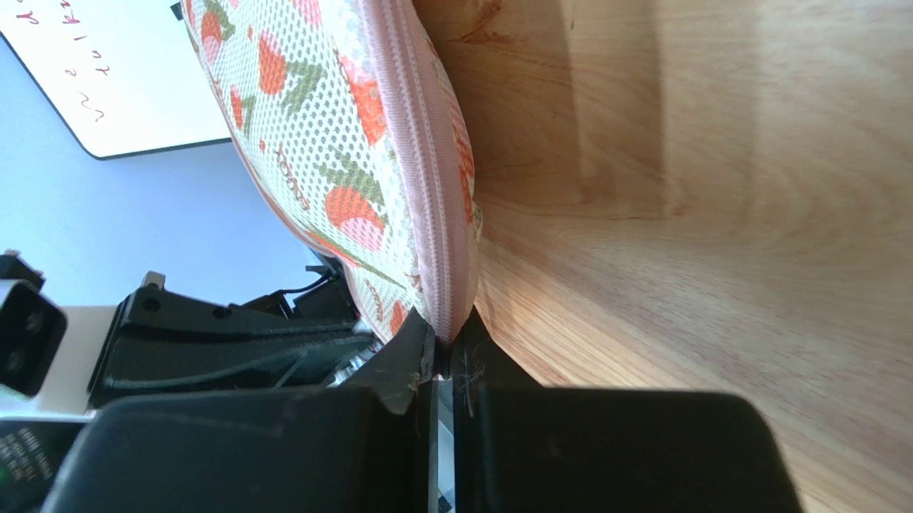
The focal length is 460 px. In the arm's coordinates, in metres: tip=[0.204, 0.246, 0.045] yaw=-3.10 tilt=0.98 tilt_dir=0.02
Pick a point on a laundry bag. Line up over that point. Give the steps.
Laundry bag: at (312, 137)
Going straight down, the gripper lands at: (533, 259)
Offset right in the image ≈ -0.056 m
Offset up in the image ≈ 0.038 m
Image right, in the arm's axes = (cos(yaw), sin(yaw)) = (cos(-3.10), sin(-3.10)) = (-0.999, -0.042)
Image up, in the arm's axes = (-sin(yaw), cos(yaw)) = (0.042, -0.999)
Move = offset right * image right + offset up * image up = -0.056 * (-0.999, -0.042) + 0.038 * (0.042, -0.999) = (0.058, -0.036) m
Goal = tip + move = (0.204, 0.246) + (0.058, -0.036) = (0.262, 0.210) m
Length of the move = sqrt(0.058^2 + (-0.036)^2) = 0.068 m
Lined up before the move (within 0.02 m)? 0.068 >= 0.02, so no
